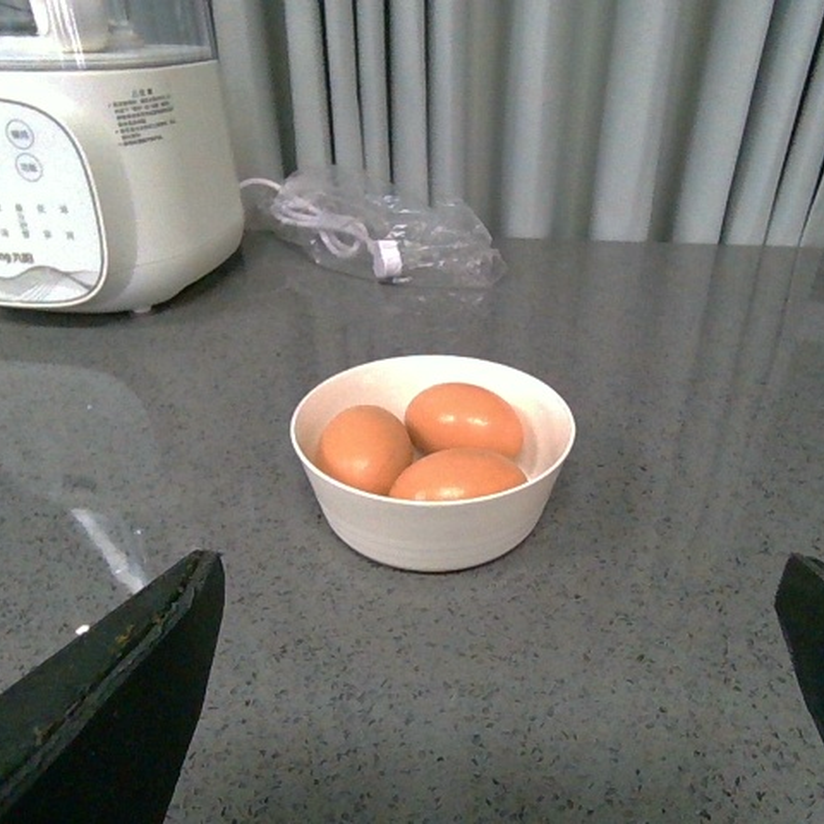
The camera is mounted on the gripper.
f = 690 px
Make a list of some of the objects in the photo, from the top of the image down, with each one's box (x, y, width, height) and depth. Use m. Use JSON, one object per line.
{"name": "clear plastic bag", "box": [242, 167, 263, 121], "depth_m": 0.630}
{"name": "white power cable", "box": [240, 179, 162, 103], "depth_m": 0.638}
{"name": "white bowl", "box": [290, 355, 285, 217], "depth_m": 0.259}
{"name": "brown egg", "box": [405, 383, 119, 75], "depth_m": 0.314}
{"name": "brown egg", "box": [314, 405, 100, 89], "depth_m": 0.285}
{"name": "brown egg", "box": [390, 448, 137, 53], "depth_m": 0.265}

